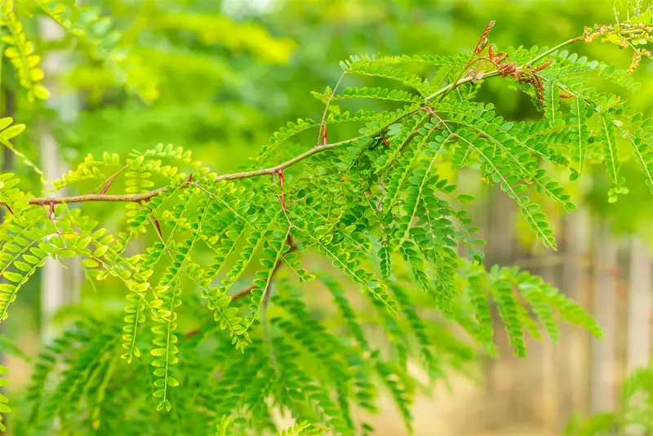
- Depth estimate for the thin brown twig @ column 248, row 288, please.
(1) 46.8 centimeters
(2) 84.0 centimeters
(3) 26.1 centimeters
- 2
